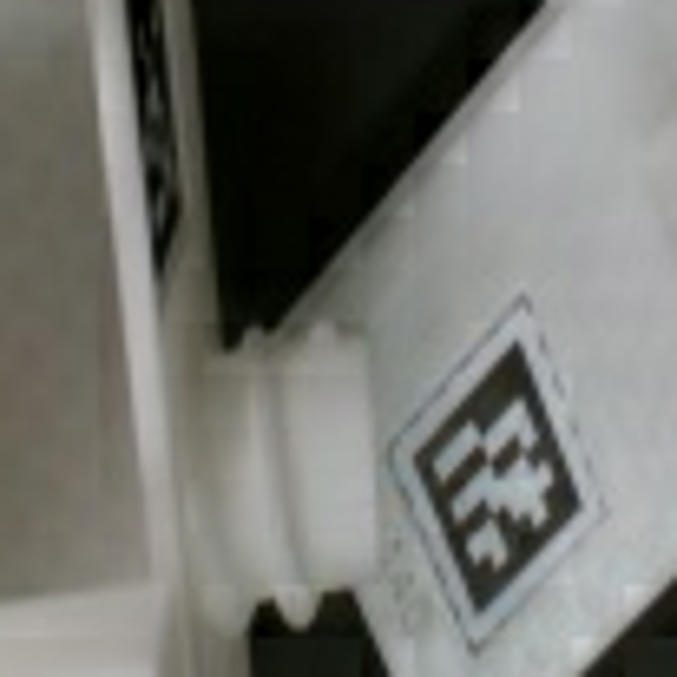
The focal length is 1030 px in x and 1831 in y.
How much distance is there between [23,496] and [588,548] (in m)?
0.10

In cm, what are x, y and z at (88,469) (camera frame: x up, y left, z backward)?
(-1.3, 4.2, -17.7)

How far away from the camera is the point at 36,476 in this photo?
17.7cm

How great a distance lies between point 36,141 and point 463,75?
6.8 cm

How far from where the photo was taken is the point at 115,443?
176 mm

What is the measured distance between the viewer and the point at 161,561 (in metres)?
0.13

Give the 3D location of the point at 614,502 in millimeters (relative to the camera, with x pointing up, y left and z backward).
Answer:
(-15, -44, -165)

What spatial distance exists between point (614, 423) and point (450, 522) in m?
0.03

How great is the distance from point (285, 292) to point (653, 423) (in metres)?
0.06

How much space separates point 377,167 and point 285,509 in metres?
0.04

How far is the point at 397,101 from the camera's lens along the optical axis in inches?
6.52

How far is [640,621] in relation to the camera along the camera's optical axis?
0.18m

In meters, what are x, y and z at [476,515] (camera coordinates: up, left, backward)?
(-0.016, -0.022, -0.167)

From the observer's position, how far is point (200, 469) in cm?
13.7

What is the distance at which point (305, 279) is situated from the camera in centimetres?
17.1

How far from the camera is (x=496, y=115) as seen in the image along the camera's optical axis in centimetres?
15.6

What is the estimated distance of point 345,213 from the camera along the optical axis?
0.17m

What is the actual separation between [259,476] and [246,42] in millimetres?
46
